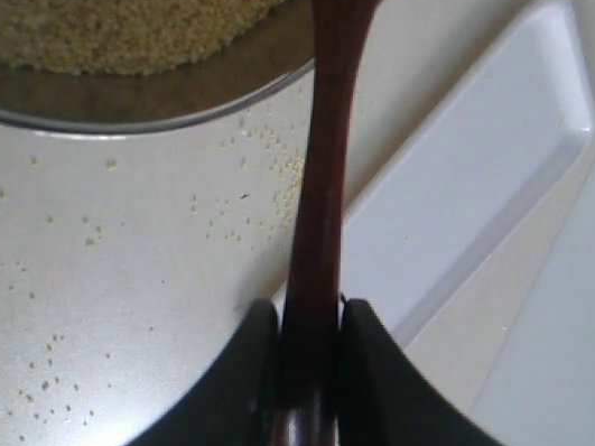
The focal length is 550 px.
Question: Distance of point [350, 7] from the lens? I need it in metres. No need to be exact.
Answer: The camera is 0.11 metres from point [350, 7].

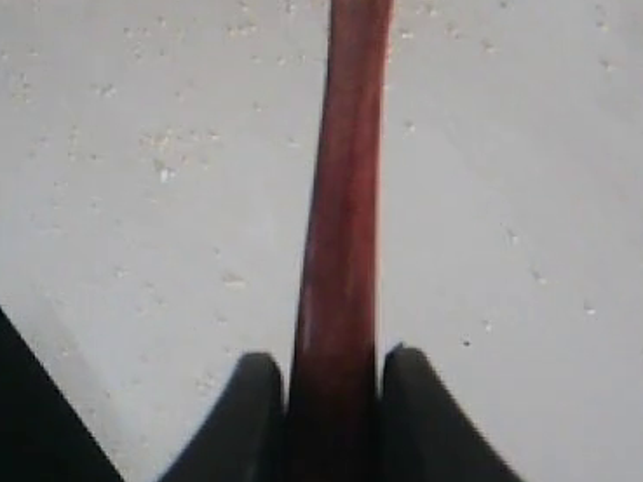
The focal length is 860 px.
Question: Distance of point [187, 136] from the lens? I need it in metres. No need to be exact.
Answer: The camera is 0.30 metres from point [187, 136].

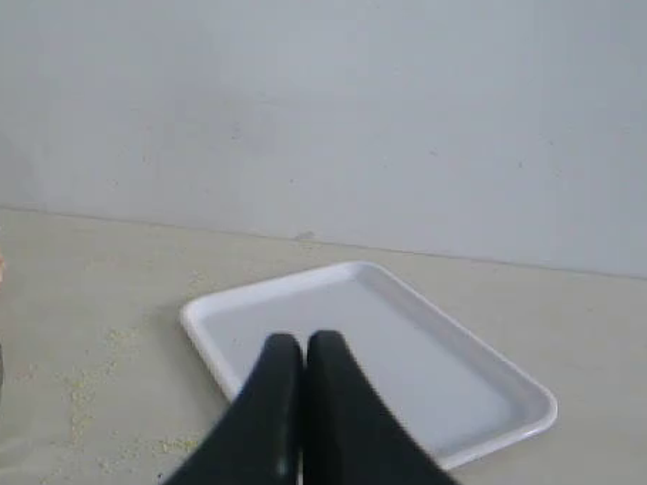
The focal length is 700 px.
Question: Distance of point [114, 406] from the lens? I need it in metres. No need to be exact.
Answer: The camera is 0.49 metres from point [114, 406].

